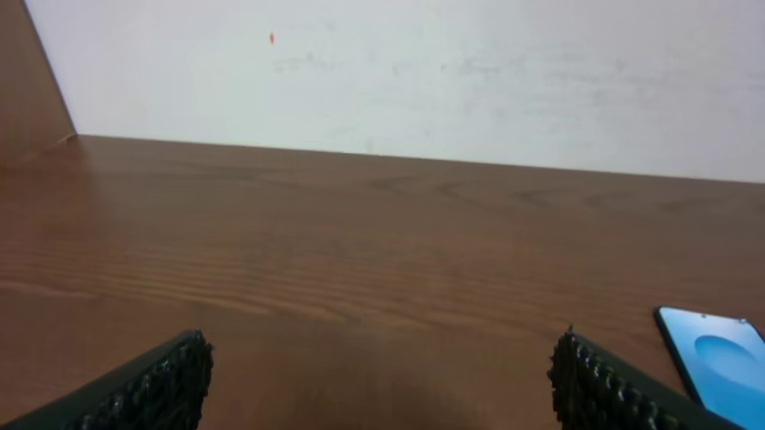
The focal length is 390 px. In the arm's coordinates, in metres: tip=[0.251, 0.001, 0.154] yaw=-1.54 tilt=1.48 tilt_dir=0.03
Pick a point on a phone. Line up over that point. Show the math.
Phone: pixel (715, 344)
Spot straight below the gripper: below the picture
Offset right in the picture: about 0.272 m
Offset up in the picture: about 0.147 m
Picture right, in the arm's axes = (cos(yaw), sin(yaw)) = (cos(-1.54), sin(-1.54)) = (0.031, -1.000)
Picture up, in the arm's axes = (-sin(yaw), cos(yaw)) = (1.000, 0.031)
Move = offset right * picture right + offset up * picture up = 0.272 * (0.031, -1.000) + 0.147 * (1.000, 0.031) = (0.155, -0.267) m
Target = tip + move = (0.251, 0.001) + (0.155, -0.267) = (0.406, -0.266) m
Distance to move = sqrt(0.155^2 + (-0.267)^2) = 0.309 m
Already lined up (within 0.02 m)? 0.309 >= 0.02, so no
